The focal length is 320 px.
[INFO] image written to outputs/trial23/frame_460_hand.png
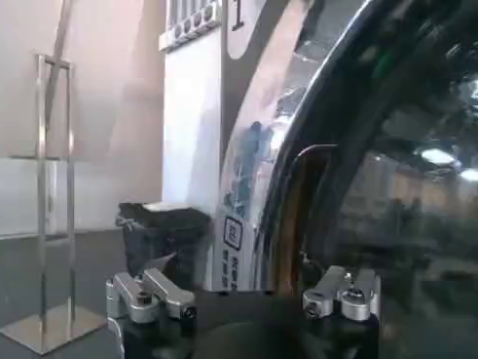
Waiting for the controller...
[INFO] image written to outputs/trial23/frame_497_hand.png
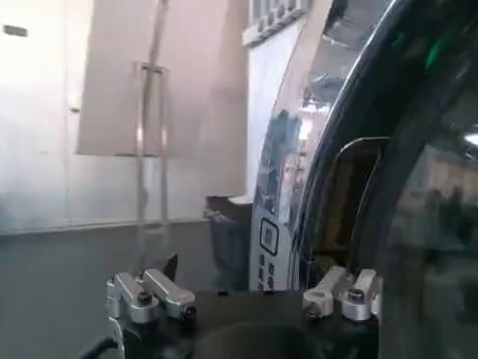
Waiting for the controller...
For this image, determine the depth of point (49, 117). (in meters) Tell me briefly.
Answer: Point (49, 117) sits about 2.56 metres away.
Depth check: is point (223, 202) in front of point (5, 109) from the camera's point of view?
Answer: Yep
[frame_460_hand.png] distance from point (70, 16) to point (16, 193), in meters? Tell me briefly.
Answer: It comes to 1.98 metres.
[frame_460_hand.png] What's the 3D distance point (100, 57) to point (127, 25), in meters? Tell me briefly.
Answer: About 0.18 metres apart.
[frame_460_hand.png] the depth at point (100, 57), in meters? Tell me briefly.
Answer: I'd say 1.29 metres.
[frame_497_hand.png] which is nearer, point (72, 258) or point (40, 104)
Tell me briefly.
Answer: Point (72, 258) sits closer.
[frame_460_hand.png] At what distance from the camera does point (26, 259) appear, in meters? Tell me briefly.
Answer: Depth: 2.01 metres.
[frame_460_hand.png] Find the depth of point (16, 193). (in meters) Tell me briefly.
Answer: It's 2.52 metres away.
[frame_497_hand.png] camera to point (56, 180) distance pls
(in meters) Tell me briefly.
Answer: Close to 2.63 metres.
